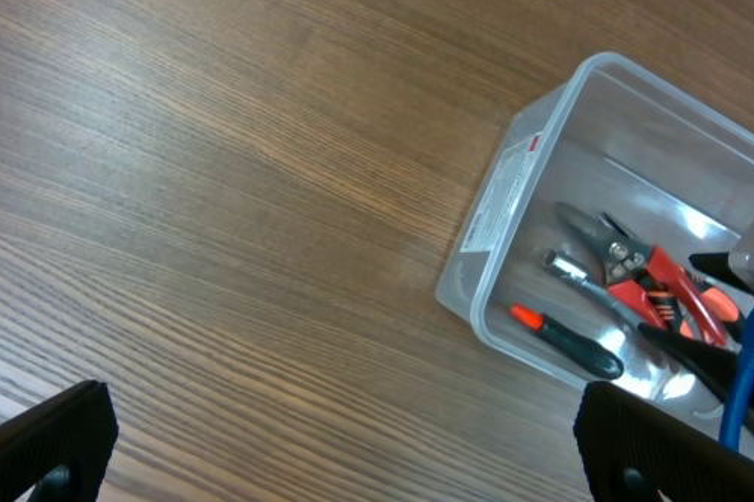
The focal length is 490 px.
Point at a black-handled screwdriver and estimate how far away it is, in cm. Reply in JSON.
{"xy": [582, 350], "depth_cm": 36.2}
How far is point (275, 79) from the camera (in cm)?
34.7
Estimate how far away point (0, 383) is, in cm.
31.7
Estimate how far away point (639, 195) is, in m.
0.392
